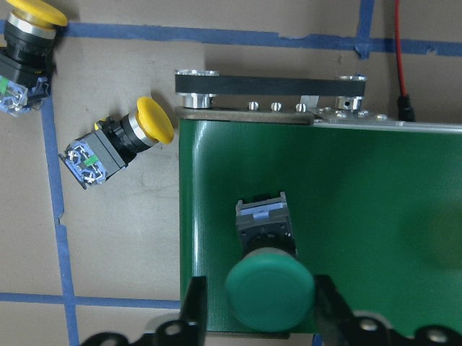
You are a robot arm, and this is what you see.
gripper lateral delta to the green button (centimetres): right 0.3
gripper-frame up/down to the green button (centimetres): up 1.3
